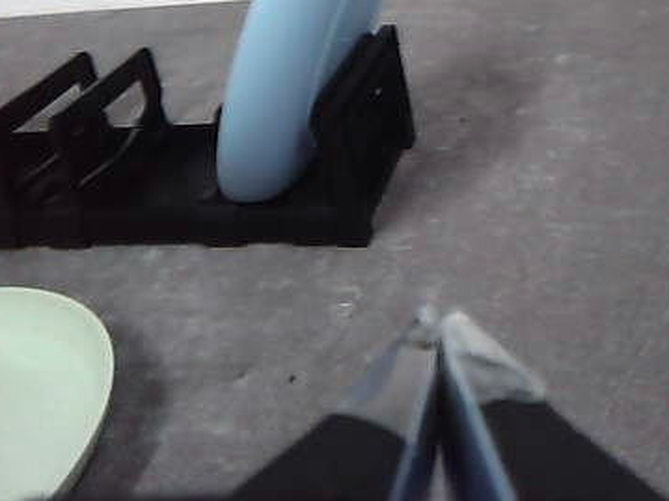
Query: Which is at less depth: the spot at pixel (x=360, y=79) or the spot at pixel (x=578, y=455)?
Result: The spot at pixel (x=578, y=455)
Query: How far do you reckon the spot at pixel (x=304, y=246) is from the spot at pixel (x=446, y=54)? No need to be exact. Don't use digits.
Result: Twenty-five centimetres
Query: Checking: how far is the spot at pixel (x=561, y=47) from my camera right now? No need to be exact. Don't use digits.
Result: Fifty-nine centimetres
